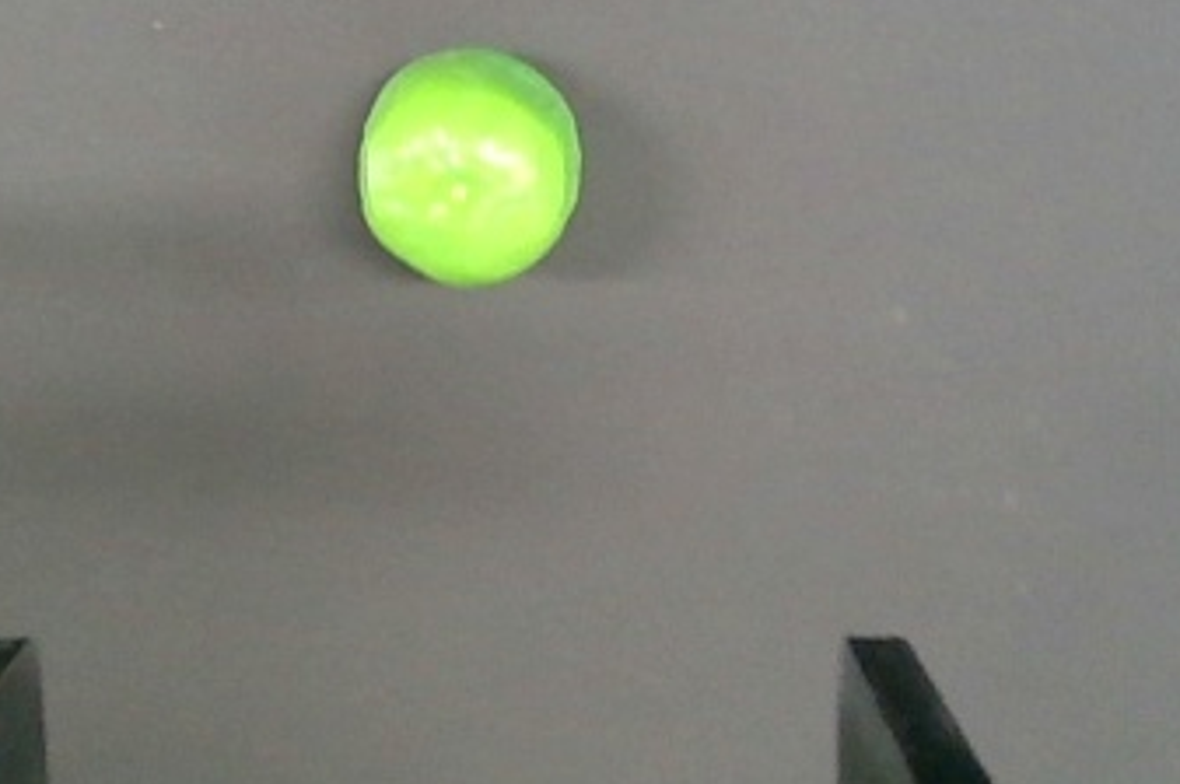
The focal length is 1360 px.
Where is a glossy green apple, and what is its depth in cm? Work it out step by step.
Location: (470, 166)
Edge pixels: (470, 50), (470, 285)
Span in pixels = 285 - 50 = 235 px
Physical span ~ 7.8 cm
Distance = focal length * physical span / span in pixels = 1360 * 7.8 / 235 = 45.1 cm
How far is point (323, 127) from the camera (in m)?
0.494
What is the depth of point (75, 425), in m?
0.529
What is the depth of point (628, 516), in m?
0.527
